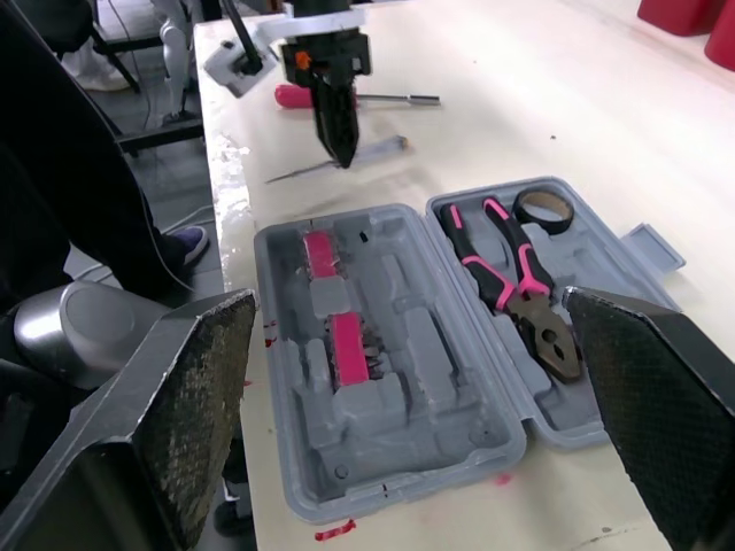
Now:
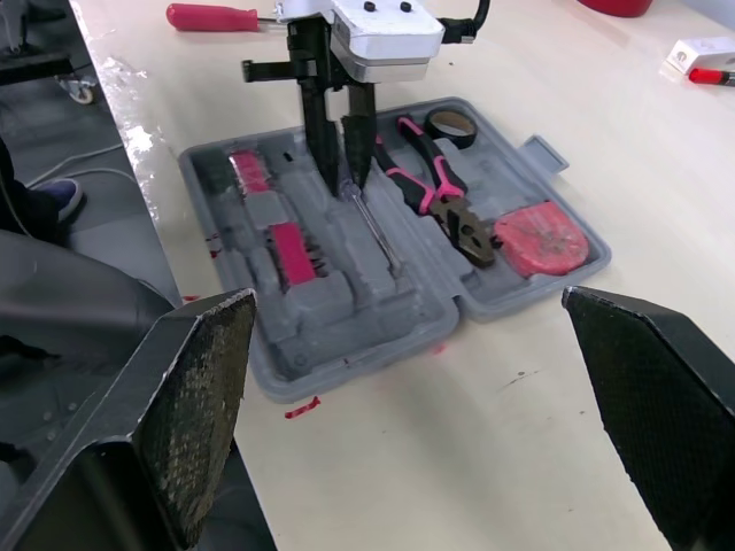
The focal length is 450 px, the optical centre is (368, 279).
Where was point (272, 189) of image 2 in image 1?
[339, 275]
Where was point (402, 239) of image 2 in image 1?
[471, 341]
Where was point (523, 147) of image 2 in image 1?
[627, 237]
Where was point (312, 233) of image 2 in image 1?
[377, 324]
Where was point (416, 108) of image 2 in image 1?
[506, 188]
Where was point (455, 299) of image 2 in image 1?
[524, 422]
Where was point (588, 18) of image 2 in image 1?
[728, 79]
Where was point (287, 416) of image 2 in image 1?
[317, 537]
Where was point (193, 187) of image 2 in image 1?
[264, 268]
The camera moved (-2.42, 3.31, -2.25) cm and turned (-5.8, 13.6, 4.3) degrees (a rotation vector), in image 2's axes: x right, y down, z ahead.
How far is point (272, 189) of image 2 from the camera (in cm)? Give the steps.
Match in image 1: (339, 275)
Lens distortion: small
Without the rotation = (339, 275) rotated by (5.8, -13.6, -4.3) degrees = (225, 234)
Shift in x = 225 - 272 = -47 px
Pixels from centre = 225 - 368 = -143 px
Depth = (focal length * move right - pixels from centre * move ahead) / shift = (450 * (-2.42) - (-143) * (-2.25)) / (-47) = (-1089 - 321.75) / (-47) = -1410.75 / (-47) = 30.0 cm
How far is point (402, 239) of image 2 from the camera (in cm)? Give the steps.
Match in image 1: (471, 341)
Lens distortion: small
Without the rotation = (471, 341) rotated by (5.8, -13.6, -4.3) degrees = (365, 290)
Shift in y = 290 - 239 = 51 px
Pixels from centre = 290 - 279 = 11 px
Depth = (focal length * move down - pixels from centre * move ahead) / shift = (450 * 3.31 - 11 * (-2.25)) / 51 = (1489.5 - (-24.75)) / 51 = 1514.25 / 51 = 29.7 cm
